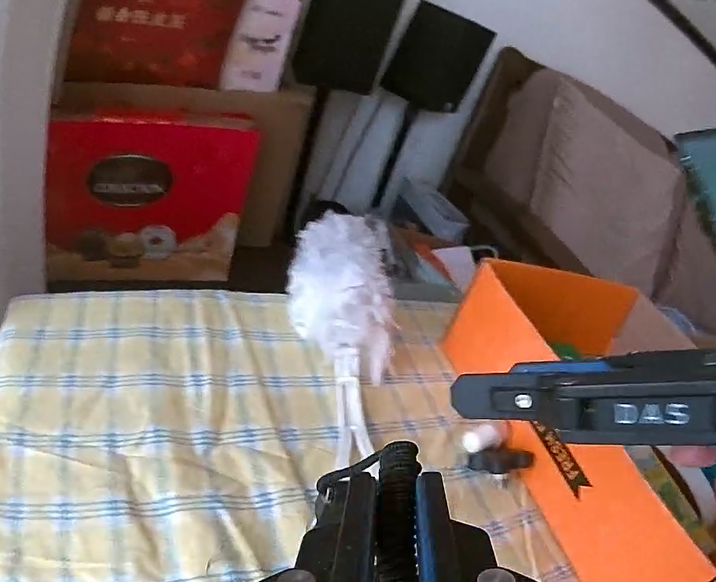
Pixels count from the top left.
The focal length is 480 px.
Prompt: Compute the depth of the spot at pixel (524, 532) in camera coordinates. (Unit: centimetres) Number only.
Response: 27.5

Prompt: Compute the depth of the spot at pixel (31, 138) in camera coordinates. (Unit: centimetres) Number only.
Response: 38.2

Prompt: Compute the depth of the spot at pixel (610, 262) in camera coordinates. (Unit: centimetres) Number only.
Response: 108.9

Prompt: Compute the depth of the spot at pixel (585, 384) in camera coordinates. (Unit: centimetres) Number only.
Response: 13.2

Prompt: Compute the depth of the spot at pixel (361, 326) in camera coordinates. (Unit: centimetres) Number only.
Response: 32.9

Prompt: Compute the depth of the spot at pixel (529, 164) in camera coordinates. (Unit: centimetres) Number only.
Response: 106.6

